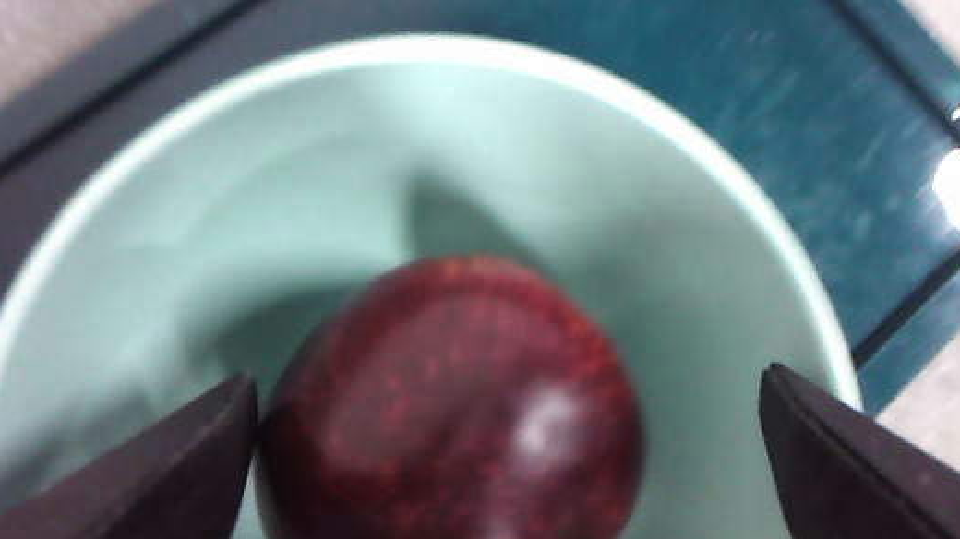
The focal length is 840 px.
1. Distance, please: fingertips to the plum.
About 0.7 inches straight-line.
2. How far sideways, vertically and forward or back is the bowl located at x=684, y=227 from the tool tip?
Head 1.1 inches right, 0.7 inches up and 0.9 inches forward.
